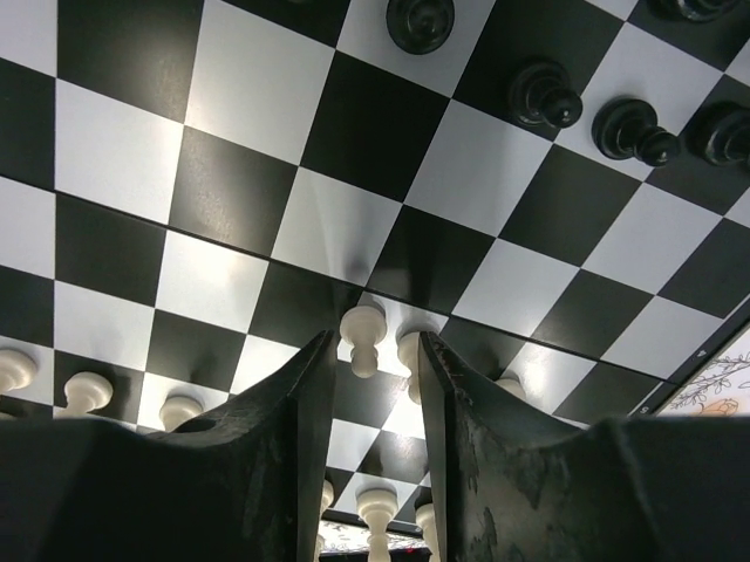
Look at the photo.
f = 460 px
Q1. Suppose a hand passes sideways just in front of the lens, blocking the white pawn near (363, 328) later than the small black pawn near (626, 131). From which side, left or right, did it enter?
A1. Right.

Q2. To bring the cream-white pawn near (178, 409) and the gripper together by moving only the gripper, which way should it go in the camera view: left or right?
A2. Left.

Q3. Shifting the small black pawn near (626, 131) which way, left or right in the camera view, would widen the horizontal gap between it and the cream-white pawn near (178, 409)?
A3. Right.

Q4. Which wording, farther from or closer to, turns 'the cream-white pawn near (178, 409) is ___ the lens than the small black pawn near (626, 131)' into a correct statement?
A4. Farther from.

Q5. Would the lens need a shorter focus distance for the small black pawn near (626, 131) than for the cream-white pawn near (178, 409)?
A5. Yes.

